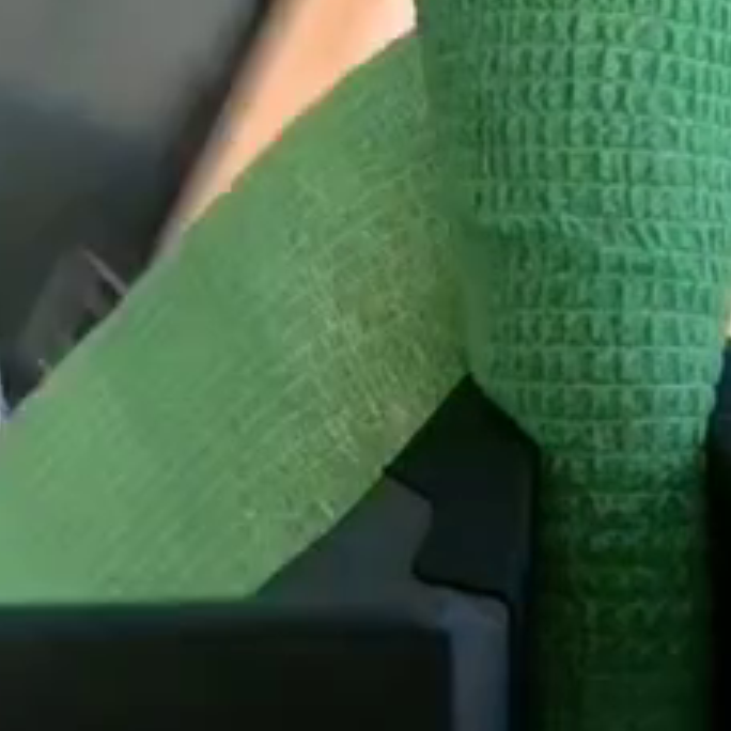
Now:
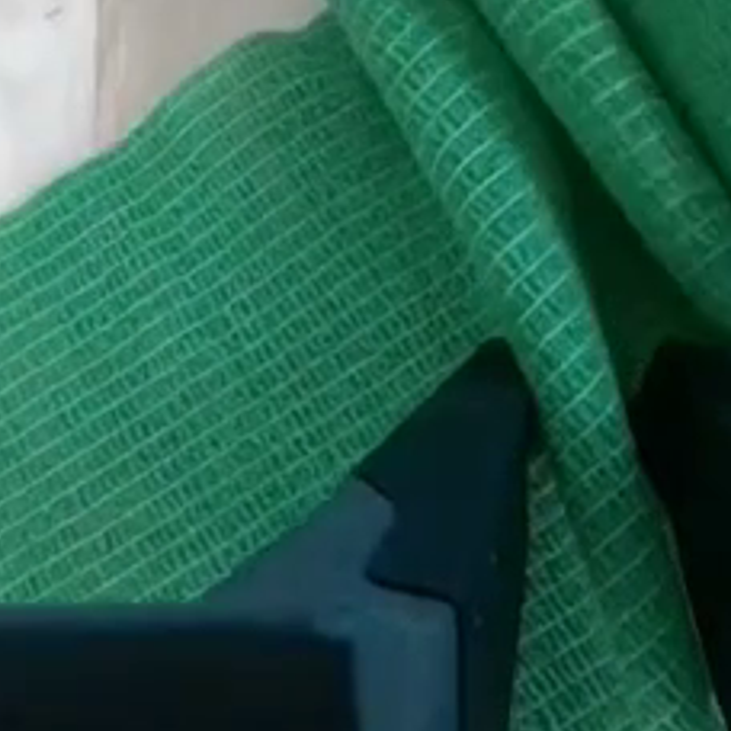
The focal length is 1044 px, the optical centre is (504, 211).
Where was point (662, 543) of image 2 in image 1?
moved
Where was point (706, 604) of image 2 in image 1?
on the gripper
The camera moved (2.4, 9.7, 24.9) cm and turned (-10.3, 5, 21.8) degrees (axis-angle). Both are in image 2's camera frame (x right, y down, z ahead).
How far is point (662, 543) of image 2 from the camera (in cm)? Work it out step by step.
Same point in image 1: it moved, so can't triangulate
Depth by eye ≈ 9.8 cm
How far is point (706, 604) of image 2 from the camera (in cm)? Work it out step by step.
Same point in image 1: it moves with the camera, so can't triangulate
Depth by eye ≈ 9.2 cm
